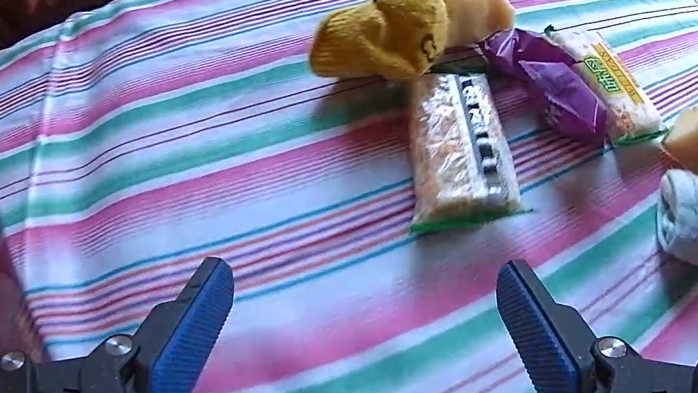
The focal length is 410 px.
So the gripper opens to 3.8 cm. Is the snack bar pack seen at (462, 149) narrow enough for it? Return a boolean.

False

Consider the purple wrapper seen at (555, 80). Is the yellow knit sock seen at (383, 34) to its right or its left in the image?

Left

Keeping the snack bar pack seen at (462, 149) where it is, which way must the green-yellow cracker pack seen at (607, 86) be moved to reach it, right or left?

Left

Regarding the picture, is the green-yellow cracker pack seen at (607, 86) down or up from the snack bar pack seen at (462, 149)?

Up

